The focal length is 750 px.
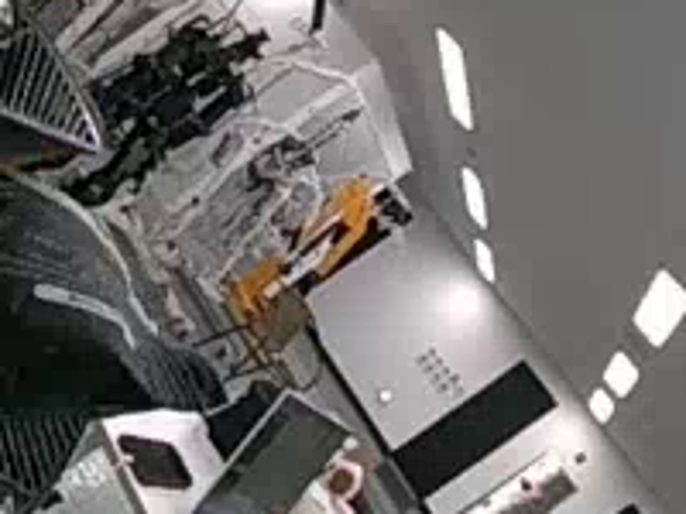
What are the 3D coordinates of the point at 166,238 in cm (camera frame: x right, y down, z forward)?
(-126.7, -13.5, 533.9)

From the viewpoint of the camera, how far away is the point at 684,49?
9.939 ft

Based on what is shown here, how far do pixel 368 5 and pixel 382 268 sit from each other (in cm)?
281.4

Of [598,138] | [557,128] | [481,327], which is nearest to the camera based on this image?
[598,138]

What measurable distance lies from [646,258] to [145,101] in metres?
3.266

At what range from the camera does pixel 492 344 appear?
312.73 inches

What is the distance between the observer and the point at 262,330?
465.0cm

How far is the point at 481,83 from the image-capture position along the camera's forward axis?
5.383m

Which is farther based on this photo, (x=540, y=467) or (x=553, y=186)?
(x=540, y=467)

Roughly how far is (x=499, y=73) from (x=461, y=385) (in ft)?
12.895

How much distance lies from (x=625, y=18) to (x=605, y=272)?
8.663 feet

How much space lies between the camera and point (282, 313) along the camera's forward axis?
464.5 centimetres

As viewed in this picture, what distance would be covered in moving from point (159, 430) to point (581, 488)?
305.05 inches

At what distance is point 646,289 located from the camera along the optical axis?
198.57 inches

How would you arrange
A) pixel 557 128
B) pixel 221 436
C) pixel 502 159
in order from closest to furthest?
pixel 221 436 < pixel 557 128 < pixel 502 159

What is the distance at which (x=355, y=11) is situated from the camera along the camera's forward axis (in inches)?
283.69

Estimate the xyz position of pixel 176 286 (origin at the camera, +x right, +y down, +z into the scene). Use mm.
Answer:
(-1138, 200, 5096)

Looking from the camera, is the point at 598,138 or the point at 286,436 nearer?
the point at 286,436

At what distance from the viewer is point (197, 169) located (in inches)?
205.23

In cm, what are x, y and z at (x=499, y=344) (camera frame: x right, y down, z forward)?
(165.7, 93.2, 793.7)

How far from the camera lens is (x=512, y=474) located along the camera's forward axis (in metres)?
8.075

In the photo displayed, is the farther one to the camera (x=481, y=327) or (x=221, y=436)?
(x=481, y=327)

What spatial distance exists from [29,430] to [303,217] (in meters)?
5.376
